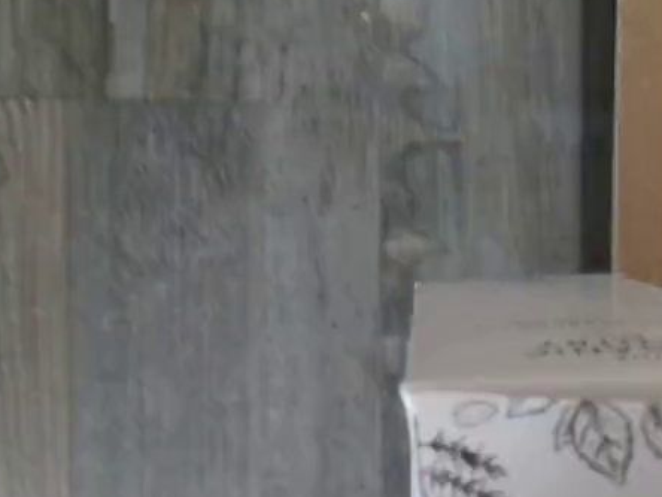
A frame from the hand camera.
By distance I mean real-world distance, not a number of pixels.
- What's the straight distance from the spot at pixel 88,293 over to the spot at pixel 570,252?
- 22.3 centimeters.
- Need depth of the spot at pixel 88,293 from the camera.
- 42.4 centimeters.
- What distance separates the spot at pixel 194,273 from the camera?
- 42.1 centimeters.
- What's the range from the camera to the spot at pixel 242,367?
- 42.1 centimeters.
